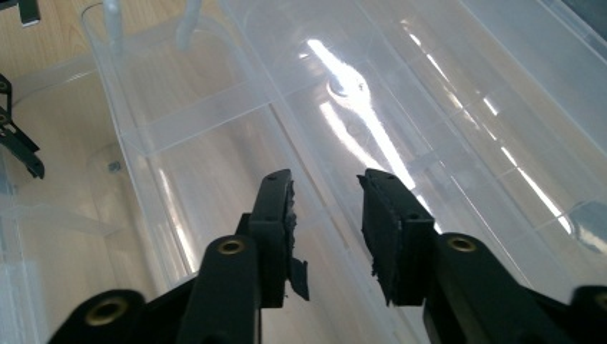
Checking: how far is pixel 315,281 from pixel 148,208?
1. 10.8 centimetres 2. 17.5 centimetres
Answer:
2
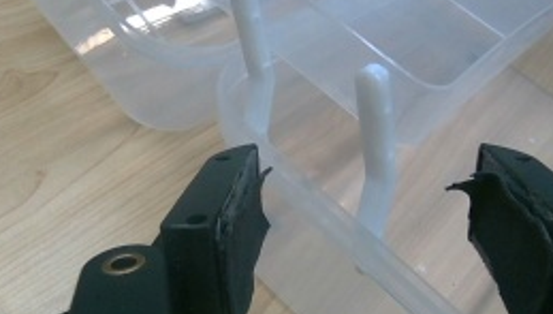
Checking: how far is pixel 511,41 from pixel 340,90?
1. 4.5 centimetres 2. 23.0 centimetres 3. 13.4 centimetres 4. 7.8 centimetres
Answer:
4
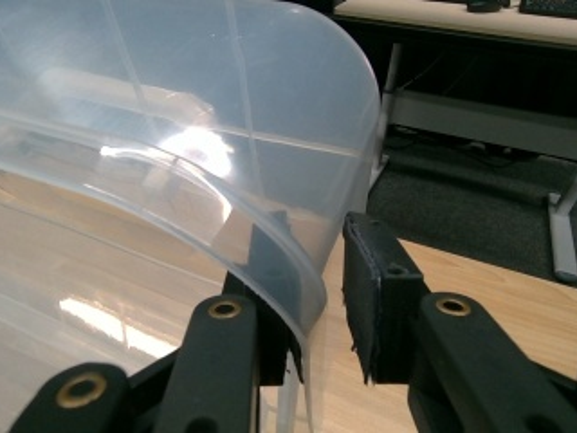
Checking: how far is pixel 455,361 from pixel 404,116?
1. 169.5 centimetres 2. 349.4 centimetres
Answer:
1
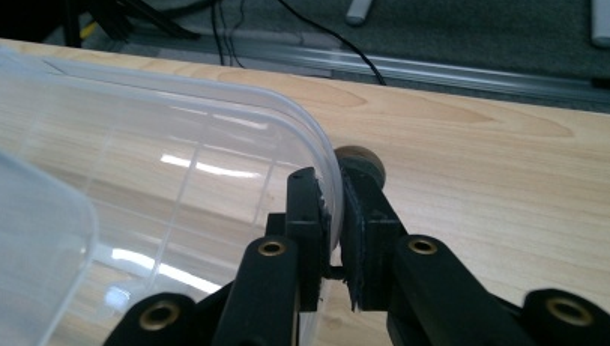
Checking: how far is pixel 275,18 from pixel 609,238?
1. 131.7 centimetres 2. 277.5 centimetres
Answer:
1
